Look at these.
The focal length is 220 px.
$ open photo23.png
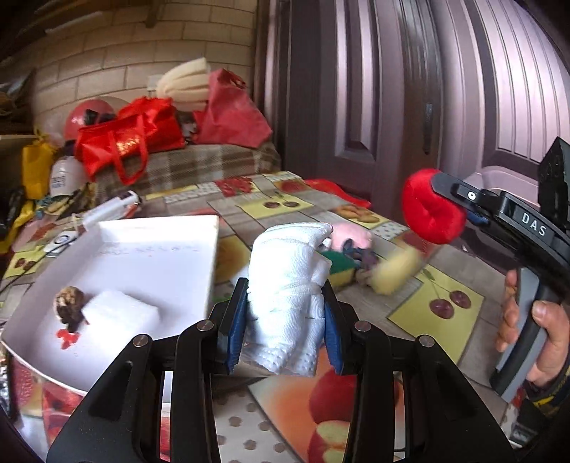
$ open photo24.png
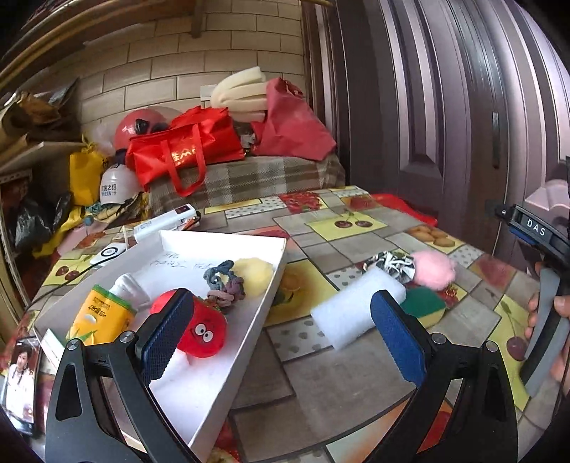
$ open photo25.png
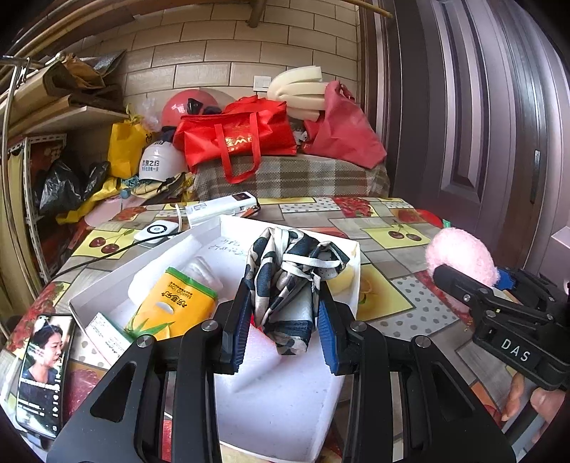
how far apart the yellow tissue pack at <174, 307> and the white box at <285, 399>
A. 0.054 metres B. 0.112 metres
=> B
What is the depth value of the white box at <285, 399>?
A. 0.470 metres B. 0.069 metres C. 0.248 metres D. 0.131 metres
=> D
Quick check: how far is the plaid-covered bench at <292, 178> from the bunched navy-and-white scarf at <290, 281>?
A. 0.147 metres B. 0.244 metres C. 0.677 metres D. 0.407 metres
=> C
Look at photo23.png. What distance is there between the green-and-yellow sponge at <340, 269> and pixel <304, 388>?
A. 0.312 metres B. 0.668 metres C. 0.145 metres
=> C
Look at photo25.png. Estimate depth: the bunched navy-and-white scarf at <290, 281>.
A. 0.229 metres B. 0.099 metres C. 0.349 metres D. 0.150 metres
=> B
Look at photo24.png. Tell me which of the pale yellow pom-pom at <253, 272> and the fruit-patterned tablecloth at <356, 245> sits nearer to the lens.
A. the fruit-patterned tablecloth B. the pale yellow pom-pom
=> B
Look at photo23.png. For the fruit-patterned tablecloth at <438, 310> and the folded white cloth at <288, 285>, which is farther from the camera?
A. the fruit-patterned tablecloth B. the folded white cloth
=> A
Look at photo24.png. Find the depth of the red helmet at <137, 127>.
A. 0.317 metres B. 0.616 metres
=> B
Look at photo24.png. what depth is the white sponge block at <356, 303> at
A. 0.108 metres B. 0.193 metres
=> B
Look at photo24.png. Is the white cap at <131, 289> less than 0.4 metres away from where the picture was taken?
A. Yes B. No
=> A
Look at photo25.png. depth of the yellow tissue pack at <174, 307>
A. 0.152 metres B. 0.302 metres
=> A
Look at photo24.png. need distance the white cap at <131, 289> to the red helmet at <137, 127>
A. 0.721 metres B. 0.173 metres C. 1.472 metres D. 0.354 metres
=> A
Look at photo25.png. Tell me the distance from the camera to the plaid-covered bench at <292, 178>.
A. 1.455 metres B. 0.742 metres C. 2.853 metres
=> B
